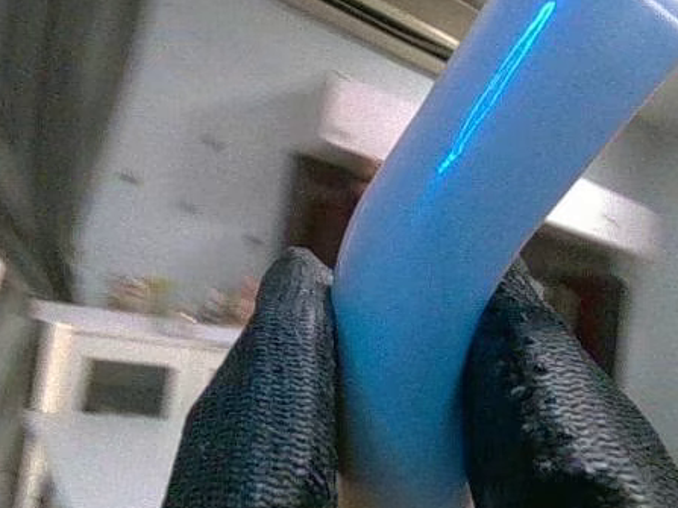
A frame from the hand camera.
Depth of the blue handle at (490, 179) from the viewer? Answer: 7.3 centimetres
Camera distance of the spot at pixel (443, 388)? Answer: 7.8 centimetres
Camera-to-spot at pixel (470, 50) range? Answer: 7.6 centimetres
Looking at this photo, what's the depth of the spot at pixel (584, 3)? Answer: 6.8 centimetres
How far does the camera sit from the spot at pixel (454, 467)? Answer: 8.0 centimetres
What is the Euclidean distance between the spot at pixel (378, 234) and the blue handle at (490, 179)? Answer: 1.5 centimetres
